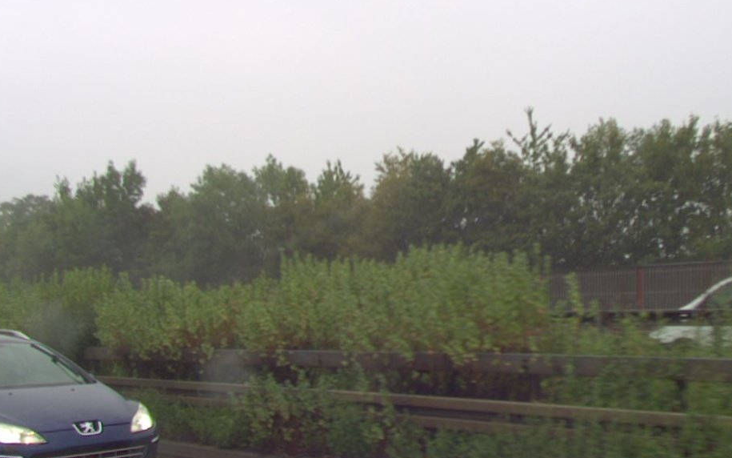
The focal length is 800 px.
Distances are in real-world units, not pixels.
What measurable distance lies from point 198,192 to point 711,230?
31.5 metres

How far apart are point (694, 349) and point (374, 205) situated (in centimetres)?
3150

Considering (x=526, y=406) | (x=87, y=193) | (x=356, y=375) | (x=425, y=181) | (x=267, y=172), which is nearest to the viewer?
(x=526, y=406)

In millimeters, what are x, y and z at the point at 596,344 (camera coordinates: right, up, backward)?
(2042, -993, -6987)

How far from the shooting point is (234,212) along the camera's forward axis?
152 ft

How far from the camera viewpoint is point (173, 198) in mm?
56153

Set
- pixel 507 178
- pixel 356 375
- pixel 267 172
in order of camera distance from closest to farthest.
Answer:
pixel 356 375
pixel 507 178
pixel 267 172

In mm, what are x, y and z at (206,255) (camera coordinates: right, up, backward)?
(-9111, -1544, -45826)

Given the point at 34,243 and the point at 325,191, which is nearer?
the point at 325,191

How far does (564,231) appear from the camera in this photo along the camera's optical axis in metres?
29.6

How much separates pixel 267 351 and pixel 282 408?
2.88 meters

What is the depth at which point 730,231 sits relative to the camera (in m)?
27.0

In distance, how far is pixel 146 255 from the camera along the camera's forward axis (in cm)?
5199

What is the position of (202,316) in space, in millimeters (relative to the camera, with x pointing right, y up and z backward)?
(-2130, -1117, -10406)

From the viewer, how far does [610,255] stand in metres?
28.9

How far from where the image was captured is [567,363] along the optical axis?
6.87 meters

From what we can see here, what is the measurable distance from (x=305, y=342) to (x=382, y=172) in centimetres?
3224

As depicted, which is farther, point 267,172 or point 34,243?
point 34,243

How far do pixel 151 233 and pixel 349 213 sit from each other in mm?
17784

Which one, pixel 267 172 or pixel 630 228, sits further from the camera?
pixel 267 172

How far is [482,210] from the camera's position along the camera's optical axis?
112 feet

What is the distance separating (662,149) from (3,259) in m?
53.8

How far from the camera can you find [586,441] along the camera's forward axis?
6.28 meters
